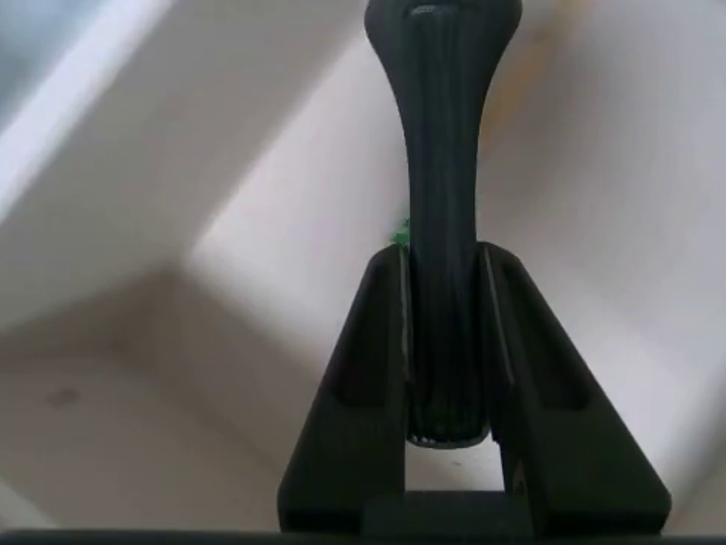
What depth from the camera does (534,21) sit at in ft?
0.924

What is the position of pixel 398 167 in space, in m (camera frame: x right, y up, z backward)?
(0.022, 0.062, -0.293)

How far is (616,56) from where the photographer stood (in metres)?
0.277

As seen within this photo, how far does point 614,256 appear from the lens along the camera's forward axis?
28.3 cm

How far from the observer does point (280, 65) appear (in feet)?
0.839

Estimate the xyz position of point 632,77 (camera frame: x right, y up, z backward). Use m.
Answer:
(0.158, 0.114, -0.276)

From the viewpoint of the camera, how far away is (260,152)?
0.303 metres

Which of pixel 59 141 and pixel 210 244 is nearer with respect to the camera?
pixel 59 141

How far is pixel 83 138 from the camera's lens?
0.183m

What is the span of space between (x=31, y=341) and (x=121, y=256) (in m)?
0.054

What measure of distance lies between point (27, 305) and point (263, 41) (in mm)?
153

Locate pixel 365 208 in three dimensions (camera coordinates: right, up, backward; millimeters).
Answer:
(2, 38, -297)

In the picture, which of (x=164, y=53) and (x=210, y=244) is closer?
(x=164, y=53)

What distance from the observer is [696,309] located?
0.277 m

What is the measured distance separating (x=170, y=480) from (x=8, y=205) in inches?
5.55

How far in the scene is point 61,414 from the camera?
9.36 inches

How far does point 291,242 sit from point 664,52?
24.8cm

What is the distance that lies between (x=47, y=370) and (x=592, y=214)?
30.2cm

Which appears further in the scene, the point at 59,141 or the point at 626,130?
the point at 626,130

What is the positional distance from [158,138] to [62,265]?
0.223 feet

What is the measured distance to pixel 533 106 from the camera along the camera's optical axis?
0.937 ft
